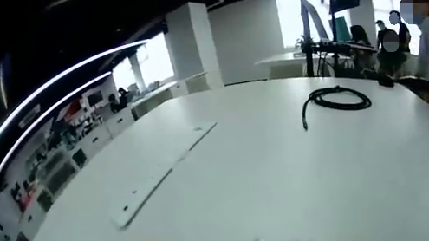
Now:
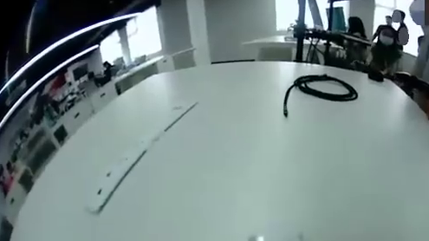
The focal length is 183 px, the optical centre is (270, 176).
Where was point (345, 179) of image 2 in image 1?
[367, 182]
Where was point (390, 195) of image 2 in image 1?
[411, 194]
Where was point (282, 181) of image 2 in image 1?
[308, 190]
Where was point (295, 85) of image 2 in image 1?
[311, 99]
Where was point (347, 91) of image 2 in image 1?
[360, 100]
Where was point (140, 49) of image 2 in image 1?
[153, 75]
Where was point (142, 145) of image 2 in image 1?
[167, 164]
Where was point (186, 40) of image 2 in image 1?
[197, 64]
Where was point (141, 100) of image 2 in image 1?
[161, 123]
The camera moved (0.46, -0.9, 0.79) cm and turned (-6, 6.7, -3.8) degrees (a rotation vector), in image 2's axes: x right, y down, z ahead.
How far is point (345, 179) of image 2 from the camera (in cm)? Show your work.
In image 1: (367, 182)
Lens distortion: too large to triangulate
Depth ≈ 18.8 cm
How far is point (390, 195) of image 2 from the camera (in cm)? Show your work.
In image 1: (411, 194)
Lens distortion: too large to triangulate
Depth ≈ 16.8 cm
